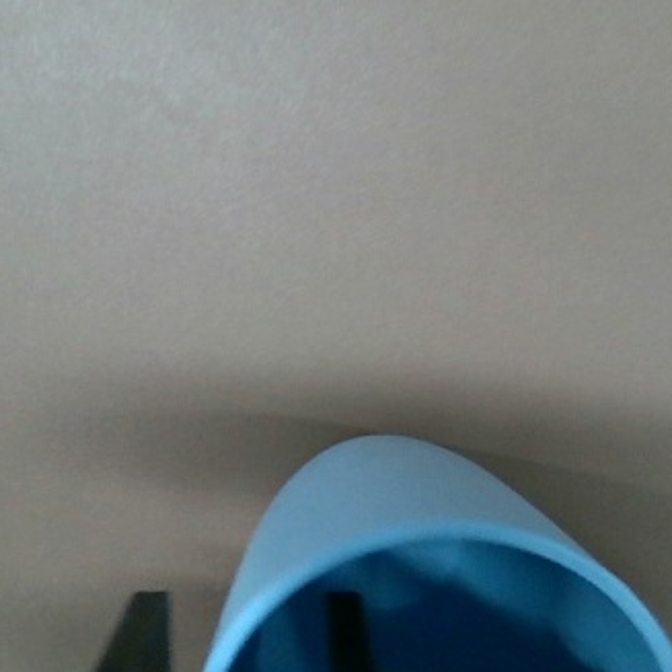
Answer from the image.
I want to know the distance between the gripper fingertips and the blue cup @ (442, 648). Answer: 0.063 m.
